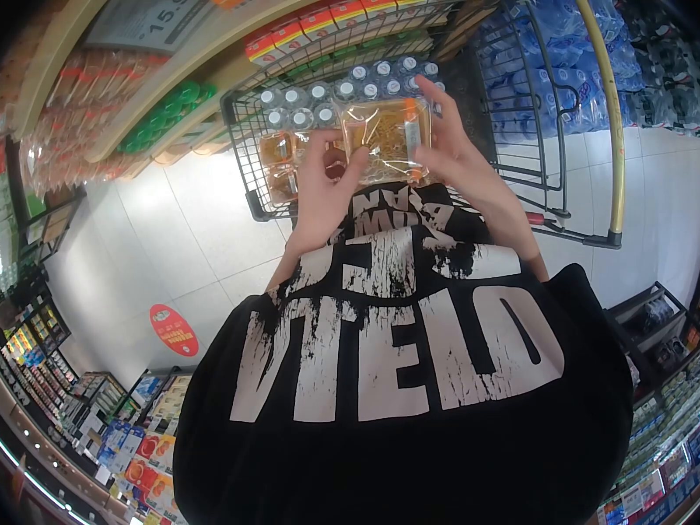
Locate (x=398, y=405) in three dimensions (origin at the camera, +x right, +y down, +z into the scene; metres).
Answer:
(0.033, 0.099, 0.166)

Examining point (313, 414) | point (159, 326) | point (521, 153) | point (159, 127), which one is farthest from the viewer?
point (159, 326)

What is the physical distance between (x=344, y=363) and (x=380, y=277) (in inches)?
4.06

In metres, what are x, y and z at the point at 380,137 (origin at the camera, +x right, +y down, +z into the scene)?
(0.032, -0.136, 0.270)

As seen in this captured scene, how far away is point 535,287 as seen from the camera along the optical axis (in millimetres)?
223

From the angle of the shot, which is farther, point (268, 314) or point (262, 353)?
point (268, 314)

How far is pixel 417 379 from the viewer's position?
183mm

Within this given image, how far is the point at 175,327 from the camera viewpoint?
194.6cm

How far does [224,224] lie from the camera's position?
1443 millimetres

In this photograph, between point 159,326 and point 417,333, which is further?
point 159,326

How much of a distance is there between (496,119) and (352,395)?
0.947 m

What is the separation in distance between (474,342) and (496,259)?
0.097m

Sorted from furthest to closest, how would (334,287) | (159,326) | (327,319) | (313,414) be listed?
1. (159,326)
2. (334,287)
3. (327,319)
4. (313,414)

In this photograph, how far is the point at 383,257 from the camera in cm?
28.5

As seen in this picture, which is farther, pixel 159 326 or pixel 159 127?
pixel 159 326

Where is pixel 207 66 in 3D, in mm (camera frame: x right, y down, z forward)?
(-441, -604, 577)

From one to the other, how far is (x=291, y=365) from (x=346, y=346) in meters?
0.047

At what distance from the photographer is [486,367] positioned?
17.3 centimetres

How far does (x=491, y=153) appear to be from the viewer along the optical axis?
51.1 cm

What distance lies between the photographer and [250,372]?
214mm

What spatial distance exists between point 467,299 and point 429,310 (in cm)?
3.6

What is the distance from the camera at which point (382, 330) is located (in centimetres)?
23.1

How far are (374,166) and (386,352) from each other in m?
0.193
